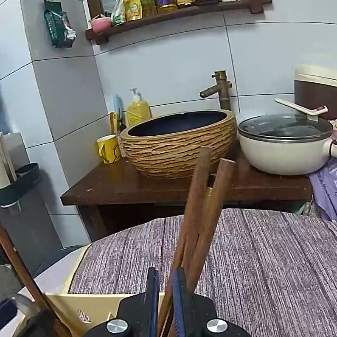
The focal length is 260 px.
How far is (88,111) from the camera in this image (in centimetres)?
105.2

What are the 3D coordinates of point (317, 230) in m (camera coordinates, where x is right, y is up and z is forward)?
(0.283, -0.108, 0.426)

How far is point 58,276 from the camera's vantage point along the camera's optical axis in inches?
17.15

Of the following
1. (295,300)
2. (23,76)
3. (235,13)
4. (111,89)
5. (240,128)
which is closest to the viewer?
(295,300)

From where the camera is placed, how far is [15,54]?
0.751 m

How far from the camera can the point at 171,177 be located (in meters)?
0.774

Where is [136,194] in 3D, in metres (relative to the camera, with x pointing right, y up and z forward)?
(-0.093, -0.075, 0.756)

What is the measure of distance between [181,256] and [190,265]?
0.011 metres

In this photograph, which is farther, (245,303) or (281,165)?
(281,165)

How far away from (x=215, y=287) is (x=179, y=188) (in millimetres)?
385

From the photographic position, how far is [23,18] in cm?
68.9

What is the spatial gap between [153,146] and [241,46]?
22.72 inches

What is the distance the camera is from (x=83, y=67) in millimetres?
1021

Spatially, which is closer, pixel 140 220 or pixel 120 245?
pixel 120 245

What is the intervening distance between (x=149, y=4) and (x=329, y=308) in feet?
3.533

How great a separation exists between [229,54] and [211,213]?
96.1 cm

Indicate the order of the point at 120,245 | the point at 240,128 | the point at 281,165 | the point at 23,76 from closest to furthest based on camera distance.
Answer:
the point at 120,245
the point at 281,165
the point at 240,128
the point at 23,76

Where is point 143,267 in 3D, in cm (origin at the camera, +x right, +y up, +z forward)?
(-4.4, -17.2, 43.4)

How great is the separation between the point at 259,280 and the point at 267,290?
24 millimetres

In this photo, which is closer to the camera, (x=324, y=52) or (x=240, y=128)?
(x=240, y=128)

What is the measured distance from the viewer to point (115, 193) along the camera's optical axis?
2.552 feet

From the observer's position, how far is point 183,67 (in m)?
1.025

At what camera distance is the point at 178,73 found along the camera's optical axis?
3.417 feet
